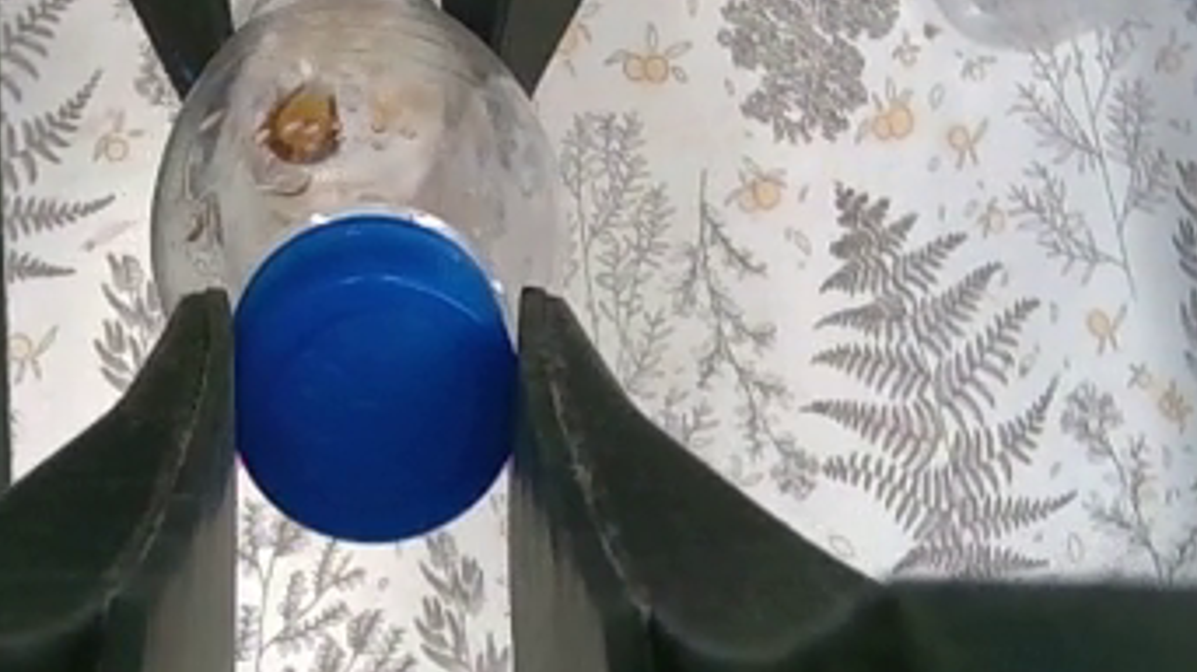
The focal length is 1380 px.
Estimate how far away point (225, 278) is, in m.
0.179
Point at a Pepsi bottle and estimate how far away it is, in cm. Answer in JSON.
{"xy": [337, 113], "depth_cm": 18.4}
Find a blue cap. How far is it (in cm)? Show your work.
Pixel: (376, 393)
Endpoints: (376, 211), (376, 540)
Span in the image = 540 - 211 = 329 px
Actual span ≈ 3.2 cm
Distance from the camera = focal length * actual span / span in the image = 1380 * 3.2 / 329 = 13.4 cm
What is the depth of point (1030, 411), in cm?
50.7
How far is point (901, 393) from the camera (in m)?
0.500
